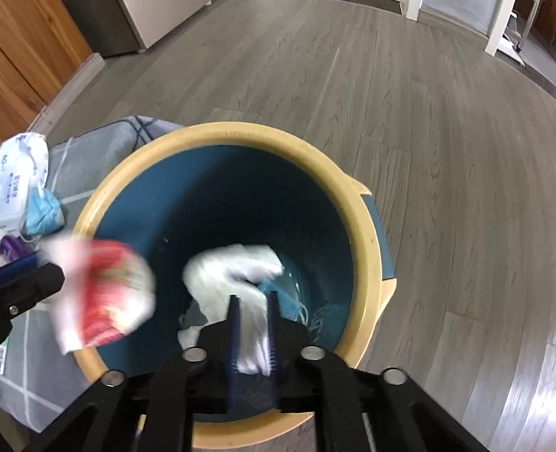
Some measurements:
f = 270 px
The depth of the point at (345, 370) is 6.9 centimeters.
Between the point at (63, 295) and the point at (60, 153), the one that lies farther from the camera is the point at (60, 153).
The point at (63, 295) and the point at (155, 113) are 64.9 centimeters apart.
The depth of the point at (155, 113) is 62.9 centimeters.
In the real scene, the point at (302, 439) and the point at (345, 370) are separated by 40.5 centimeters, point to point.
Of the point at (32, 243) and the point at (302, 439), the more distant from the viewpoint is the point at (302, 439).
